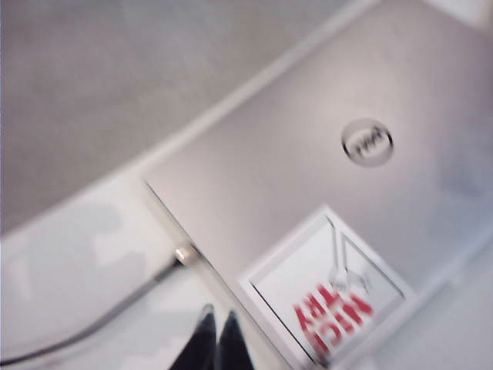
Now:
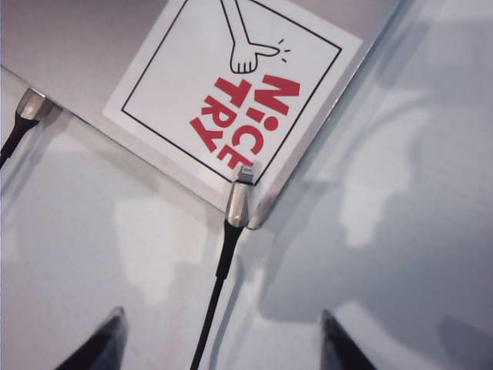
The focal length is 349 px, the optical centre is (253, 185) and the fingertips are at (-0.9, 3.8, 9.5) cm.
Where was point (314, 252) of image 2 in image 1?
out of view
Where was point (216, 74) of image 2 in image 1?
[318, 280]
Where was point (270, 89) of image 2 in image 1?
[353, 304]
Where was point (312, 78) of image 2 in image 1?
[382, 308]
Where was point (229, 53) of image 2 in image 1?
[330, 270]
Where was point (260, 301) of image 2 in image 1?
out of view
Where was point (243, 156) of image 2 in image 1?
[325, 343]
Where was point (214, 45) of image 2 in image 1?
[322, 262]
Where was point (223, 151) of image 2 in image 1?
[311, 335]
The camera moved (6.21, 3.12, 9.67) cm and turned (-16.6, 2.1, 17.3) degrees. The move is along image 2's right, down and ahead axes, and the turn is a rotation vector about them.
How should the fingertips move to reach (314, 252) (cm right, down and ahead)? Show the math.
Same point in image 1: out of view, so can't triangulate
Depth: about 16.9 cm
Right of the camera = (x - centre x) * depth / focal length = (314 - 253) * 16.9 / 349 = 3.0 cm
Down from the camera = (y - centre y) * depth / focal length = (252 - 185) * 16.9 / 349 = 3.2 cm
From the fingertips = (right, down, depth) - fingertips = (3.0, 3.2, 16.9) - (-0.9, 3.8, 9.5) = (3.9, -0.6, 7.4) cm
Between the fingers? no
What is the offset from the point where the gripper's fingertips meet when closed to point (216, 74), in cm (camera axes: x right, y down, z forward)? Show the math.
Same point in image 1: (318, 280)
Lens distortion: small
With the camera's turn undone = (318, 280) rotated by (16.6, -2.1, -17.3) degrees = (313, 157)
Parallax in x = 313 - 216 = 97 px
Pixels from centre = 313 - 253 = 60 px
Depth = (focal length * move right - pixels from centre * move ahead) / parallax = (349 * 6.21 - 60 * 9.67) / 97 = (2167.29 - 580.2) / 97 = 1587.09 / 97 = 16.4 cm
Right of the camera = (x - centre x) * depth / focal length = (216 - 253) * 16.4 / 349 = -1.7 cm
Down from the camera = (y - centre y) * depth / focal length = (74 - 185) * 16.4 / 349 = -5.2 cm
From the fingertips = (right, down, depth) - fingertips = (-1.7, -5.2, 16.4) - (-0.9, 3.8, 9.5) = (-0.8, -9.0, 6.9) cm
Between the fingers? no
